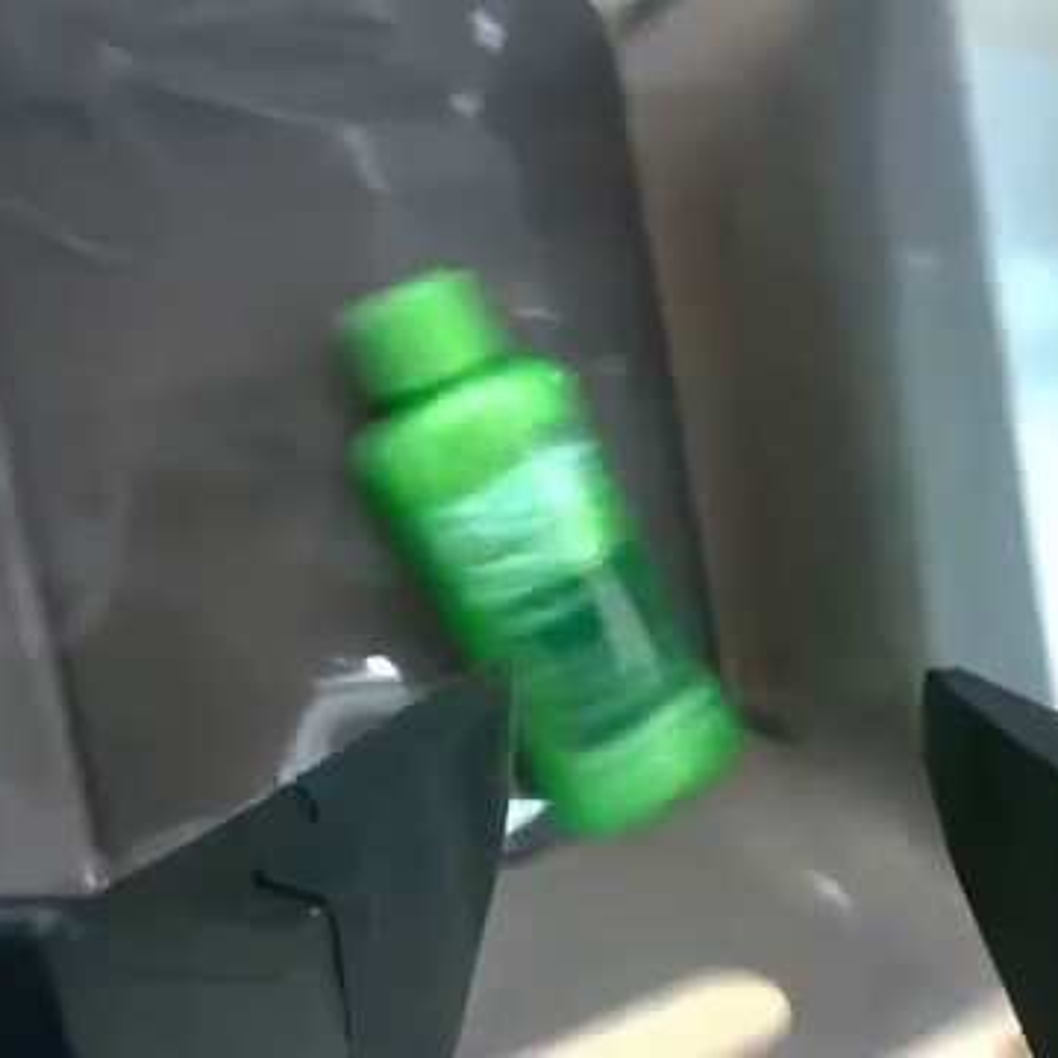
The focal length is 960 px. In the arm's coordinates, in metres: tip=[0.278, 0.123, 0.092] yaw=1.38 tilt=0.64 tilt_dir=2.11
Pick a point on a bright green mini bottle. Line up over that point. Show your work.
Bright green mini bottle: at (539, 636)
Going straight down, the gripper lands at: (542, 673)
Offset right in the picture ≈ 0.000 m
Offset up in the picture ≈ 0.006 m
Picture right, in the arm's axes = (cos(yaw), sin(yaw)) = (cos(1.38), sin(1.38)) = (0.190, 0.982)
Picture up, in the arm's axes = (-sin(yaw), cos(yaw)) = (-0.982, 0.190)
Move = offset right * picture right + offset up * picture up = 0.000 * (0.190, 0.982) + 0.006 * (-0.982, 0.190) = (-0.006, 0.001) m
New position = tip + move = (0.278, 0.123) + (-0.006, 0.001) = (0.272, 0.124) m
Distance to move = sqrt((-0.006)^2 + 0.001^2) = 0.006 m
Lined up before the move (within 0.02 m)? 0.006 < 0.02, so yes
